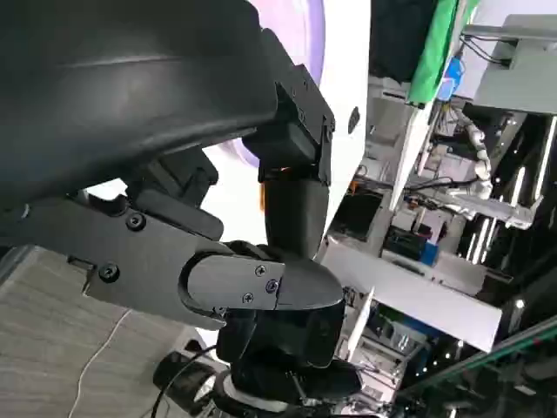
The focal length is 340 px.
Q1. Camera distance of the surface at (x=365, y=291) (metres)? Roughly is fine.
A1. About 3.2 m.

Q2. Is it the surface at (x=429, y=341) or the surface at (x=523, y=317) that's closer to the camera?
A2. The surface at (x=523, y=317).

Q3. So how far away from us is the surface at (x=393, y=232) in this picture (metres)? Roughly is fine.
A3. About 5.0 m.

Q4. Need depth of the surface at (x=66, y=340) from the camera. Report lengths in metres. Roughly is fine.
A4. About 1.1 m.

